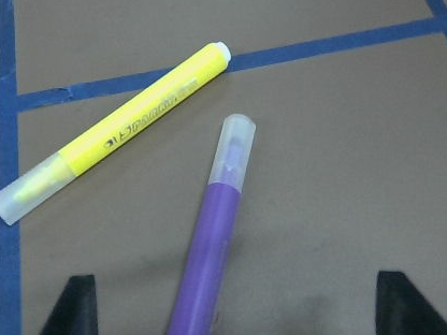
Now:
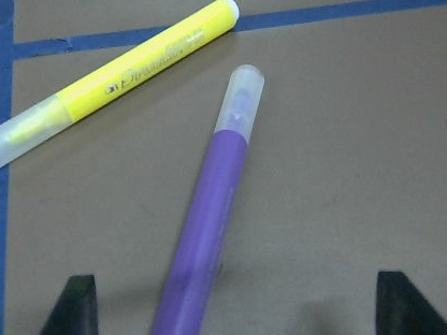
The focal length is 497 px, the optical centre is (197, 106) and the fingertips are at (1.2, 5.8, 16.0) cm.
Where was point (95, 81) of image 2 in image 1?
[94, 136]
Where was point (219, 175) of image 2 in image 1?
[213, 227]
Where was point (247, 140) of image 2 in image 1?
[240, 189]
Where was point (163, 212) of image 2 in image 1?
[163, 262]
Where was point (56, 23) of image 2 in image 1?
[56, 71]
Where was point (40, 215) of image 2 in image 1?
[49, 270]
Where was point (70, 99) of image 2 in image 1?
[71, 156]
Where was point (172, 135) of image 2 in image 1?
[169, 184]
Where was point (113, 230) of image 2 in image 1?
[117, 282]
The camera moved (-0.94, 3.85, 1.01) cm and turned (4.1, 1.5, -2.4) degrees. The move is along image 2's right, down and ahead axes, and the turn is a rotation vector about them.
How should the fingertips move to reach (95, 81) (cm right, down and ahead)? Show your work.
Same point in image 1: (94, 136)
Lens distortion: small
With the camera's turn undone = (94, 136) rotated by (-4.1, -1.5, 2.4) degrees = (78, 167)
Disparity in y = 167 − 81 = 86 px
Pixels from centre = 167 − 106 = 61 px
Depth = (focal length × move down − pixels from centre × move ahead) / disparity = (497 × 3.85 − 61 × 1.01) / 86 = (1913.45 − 61.61) / 86 = 1851.84 / 86 = 21.5 cm
Right of the camera = (x − centre x) × depth / focal length = (95 − 197) × 21.5 / 497 = -4.4 cm
Down from the camera = (y − centre y) × depth / focal length = (81 − 106) × 21.5 / 497 = -1.1 cm
Offset = (right, down, depth) − fingertips = (-4.4, -1.1, 21.5) − (1.2, 5.8, 16.0) = (-5.6, -6.9, 5.5) cm
Between the fingers? no
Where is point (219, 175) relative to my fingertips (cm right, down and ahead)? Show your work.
Same point in image 1: (213, 227)
Lens distortion: small
With the camera's turn undone = (213, 227) rotated by (-4.1, -1.5, 2.4) degrees = (194, 266)
Disparity in y = 266 − 175 = 91 px
Pixels from centre = 266 − 106 = 160 px
Depth = (focal length × move down − pixels from centre × move ahead) / disparity = (497 × 3.85 − 160 × 1.01) / 91 = (1913.45 − 161.6) / 91 = 1751.85 / 91 = 19.3 cm
Right of the camera = (x − centre x) × depth / focal length = (219 − 197) × 19.3 / 497 = 0.9 cm
Down from the camera = (y − centre y) × depth / focal length = (175 − 106) × 19.3 / 497 = 2.7 cm
Offset = (right, down, depth) − fingertips = (0.9, 2.7, 19.3) − (1.2, 5.8, 16.0) = (-0.3, -3.1, 3.3) cm
Between the fingers? no
